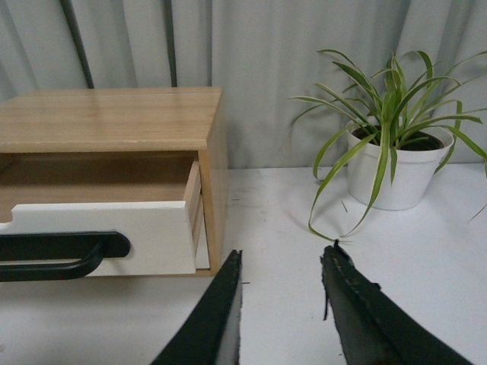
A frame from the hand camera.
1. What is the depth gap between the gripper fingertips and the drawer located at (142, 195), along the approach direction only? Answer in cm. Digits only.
24.2
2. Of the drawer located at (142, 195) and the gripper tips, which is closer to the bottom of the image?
the gripper tips
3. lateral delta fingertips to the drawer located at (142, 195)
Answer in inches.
left: 5.3
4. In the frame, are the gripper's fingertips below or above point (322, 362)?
above
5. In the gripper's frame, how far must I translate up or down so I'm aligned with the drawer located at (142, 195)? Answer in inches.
down: 5.0
